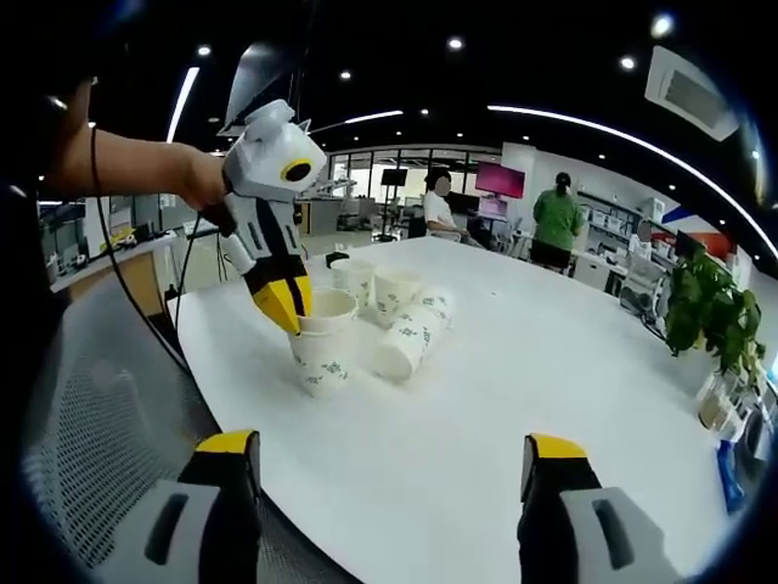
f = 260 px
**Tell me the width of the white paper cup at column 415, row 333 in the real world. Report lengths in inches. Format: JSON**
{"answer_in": 2.1}

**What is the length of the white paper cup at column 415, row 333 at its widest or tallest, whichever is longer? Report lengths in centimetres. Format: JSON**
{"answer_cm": 10.2}

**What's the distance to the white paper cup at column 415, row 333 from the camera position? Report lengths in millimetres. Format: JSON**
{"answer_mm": 294}

